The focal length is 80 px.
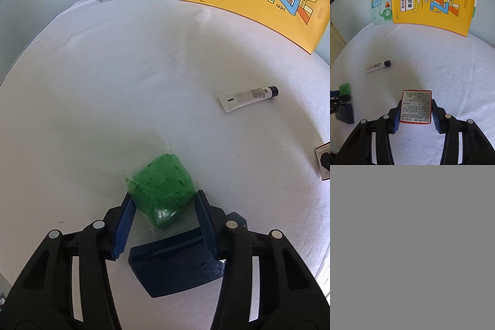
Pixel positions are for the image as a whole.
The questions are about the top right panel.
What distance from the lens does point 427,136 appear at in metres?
0.109

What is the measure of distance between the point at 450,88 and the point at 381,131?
13.3cm

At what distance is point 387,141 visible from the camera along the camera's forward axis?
0.157ft

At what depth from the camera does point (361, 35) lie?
32.7cm

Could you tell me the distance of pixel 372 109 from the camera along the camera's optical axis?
144 millimetres

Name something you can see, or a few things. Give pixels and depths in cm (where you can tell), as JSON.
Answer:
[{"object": "small printed box", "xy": [416, 106], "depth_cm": 9.6}, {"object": "elephant card", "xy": [382, 12]}, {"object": "yellow book", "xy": [431, 13]}]

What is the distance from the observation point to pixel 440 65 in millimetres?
158

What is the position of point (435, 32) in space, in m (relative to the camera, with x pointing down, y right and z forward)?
(-0.164, 0.072, 0.211)

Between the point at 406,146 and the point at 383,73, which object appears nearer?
the point at 406,146

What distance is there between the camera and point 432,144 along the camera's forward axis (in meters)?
0.102

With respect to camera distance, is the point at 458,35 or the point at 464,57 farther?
the point at 458,35

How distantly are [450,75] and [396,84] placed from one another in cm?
11.3

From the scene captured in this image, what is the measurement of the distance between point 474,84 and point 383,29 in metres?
0.391

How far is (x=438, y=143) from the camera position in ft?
0.331

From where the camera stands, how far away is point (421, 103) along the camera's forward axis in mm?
97

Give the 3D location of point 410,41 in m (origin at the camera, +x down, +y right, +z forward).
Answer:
(-0.119, -0.008, 0.205)

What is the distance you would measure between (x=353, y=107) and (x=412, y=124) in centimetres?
16.0

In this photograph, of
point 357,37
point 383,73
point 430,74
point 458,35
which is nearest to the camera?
point 430,74
